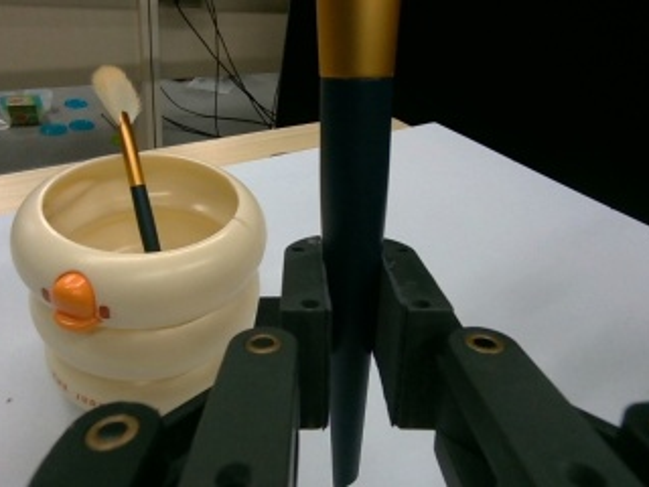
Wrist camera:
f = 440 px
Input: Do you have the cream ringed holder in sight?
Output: yes
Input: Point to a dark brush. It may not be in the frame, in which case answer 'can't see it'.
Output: (357, 232)
